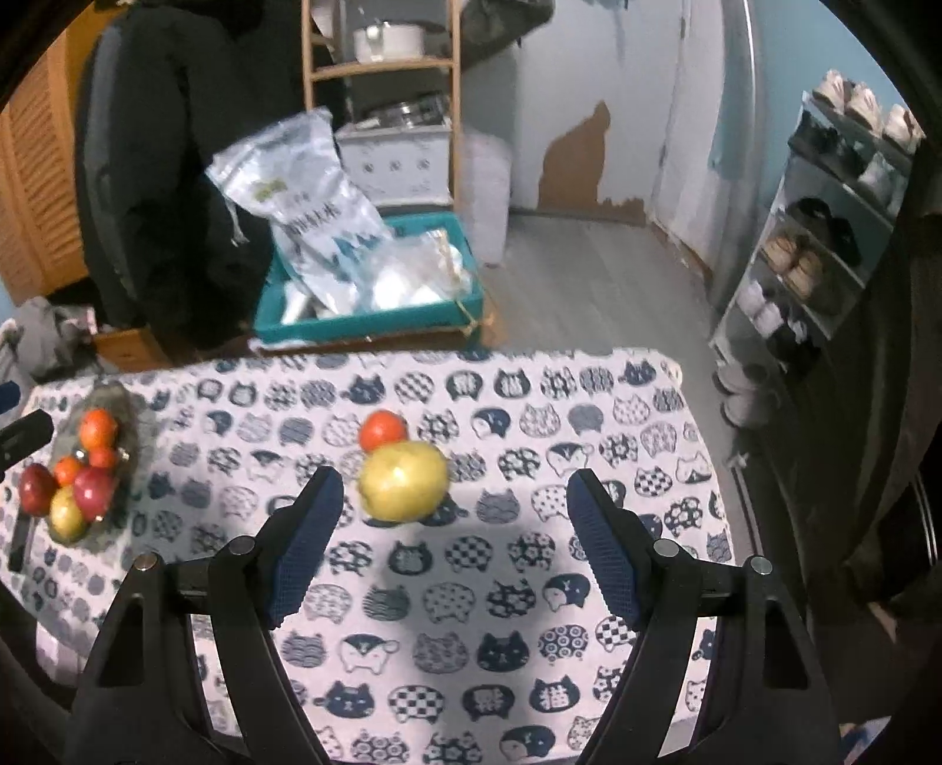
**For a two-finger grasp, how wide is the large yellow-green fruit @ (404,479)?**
73mm

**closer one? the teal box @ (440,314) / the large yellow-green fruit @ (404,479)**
the large yellow-green fruit

